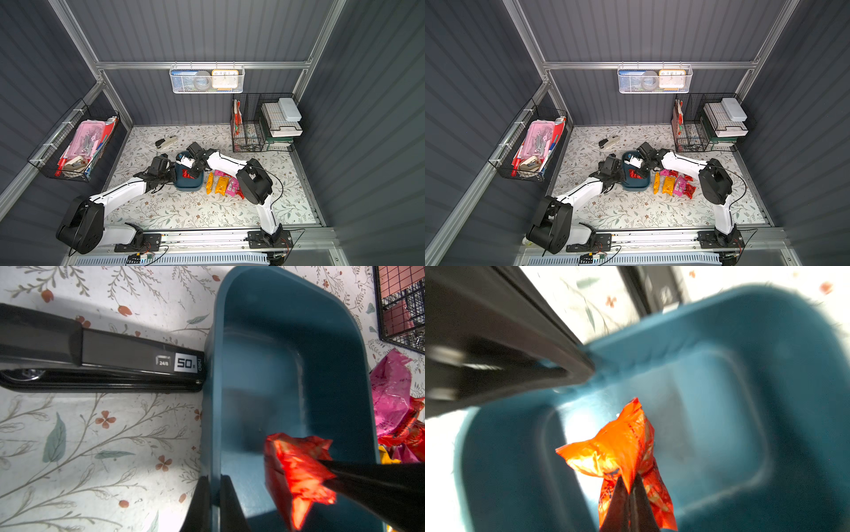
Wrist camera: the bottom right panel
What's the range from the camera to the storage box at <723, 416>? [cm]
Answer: 14.7
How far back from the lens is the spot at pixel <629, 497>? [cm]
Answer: 7.5
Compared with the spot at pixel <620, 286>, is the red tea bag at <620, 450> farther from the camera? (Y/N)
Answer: N
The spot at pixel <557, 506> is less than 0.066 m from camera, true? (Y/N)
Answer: N
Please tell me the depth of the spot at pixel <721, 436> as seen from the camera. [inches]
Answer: 5.7
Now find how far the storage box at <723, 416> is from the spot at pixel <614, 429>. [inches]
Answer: 4.6
